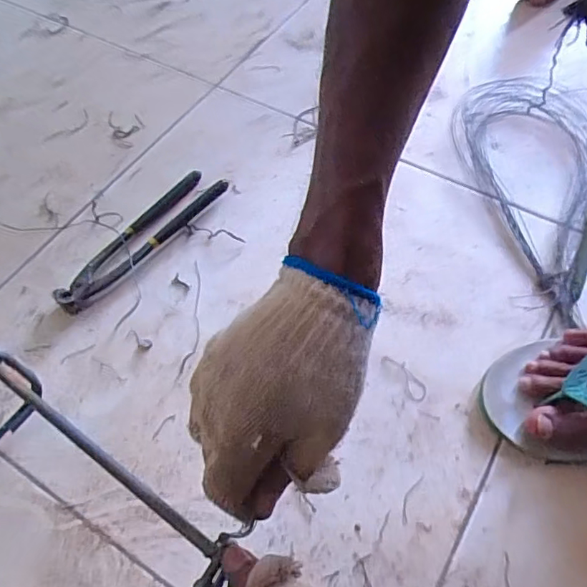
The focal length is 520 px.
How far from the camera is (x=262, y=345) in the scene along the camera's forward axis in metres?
0.283

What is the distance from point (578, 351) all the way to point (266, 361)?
330 millimetres

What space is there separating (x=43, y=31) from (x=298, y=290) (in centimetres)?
66.0

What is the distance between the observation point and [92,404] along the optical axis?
0.469m

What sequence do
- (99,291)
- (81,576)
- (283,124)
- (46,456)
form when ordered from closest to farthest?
(81,576) → (46,456) → (99,291) → (283,124)

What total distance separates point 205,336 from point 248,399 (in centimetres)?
24.4

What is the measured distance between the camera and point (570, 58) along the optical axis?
71.7cm

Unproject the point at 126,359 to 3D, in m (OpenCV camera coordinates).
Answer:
(-0.158, 0.062, 0.494)

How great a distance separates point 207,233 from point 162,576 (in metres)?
0.327

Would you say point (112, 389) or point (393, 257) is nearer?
point (112, 389)

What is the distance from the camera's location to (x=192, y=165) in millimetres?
610

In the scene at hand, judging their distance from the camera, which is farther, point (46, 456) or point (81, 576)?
point (46, 456)

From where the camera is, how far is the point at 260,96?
2.217 feet

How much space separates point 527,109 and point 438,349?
361 millimetres

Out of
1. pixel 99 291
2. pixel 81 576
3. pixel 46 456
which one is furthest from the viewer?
pixel 99 291

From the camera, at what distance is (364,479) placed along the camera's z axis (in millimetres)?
439

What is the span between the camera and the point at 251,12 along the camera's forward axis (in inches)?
30.16

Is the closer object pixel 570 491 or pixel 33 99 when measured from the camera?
pixel 570 491

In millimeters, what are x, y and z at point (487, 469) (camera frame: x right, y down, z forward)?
(164, 149, 440)

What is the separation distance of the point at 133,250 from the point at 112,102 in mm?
247

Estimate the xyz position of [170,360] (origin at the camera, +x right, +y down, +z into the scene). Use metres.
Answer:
(-0.116, 0.063, 0.492)

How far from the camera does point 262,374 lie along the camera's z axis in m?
0.275

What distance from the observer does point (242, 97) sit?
26.48 inches
